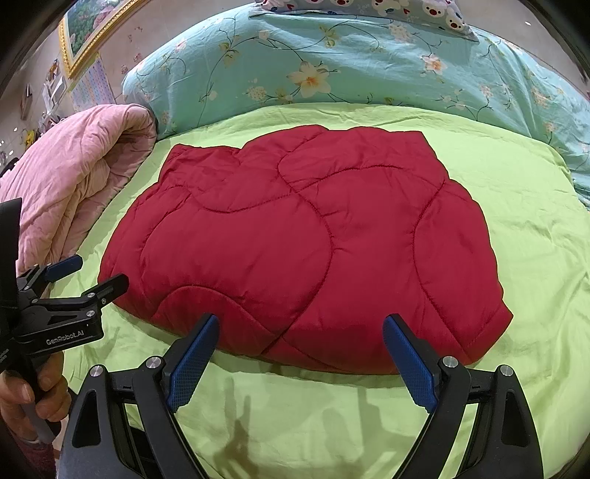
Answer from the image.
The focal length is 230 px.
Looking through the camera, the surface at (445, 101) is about 0.393 meters away.
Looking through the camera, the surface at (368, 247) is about 0.158 meters away.
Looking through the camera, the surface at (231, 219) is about 0.196 meters away.
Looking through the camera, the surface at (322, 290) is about 0.151 meters away.
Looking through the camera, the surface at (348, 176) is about 0.205 meters away.
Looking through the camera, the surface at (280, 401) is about 0.167 meters away.
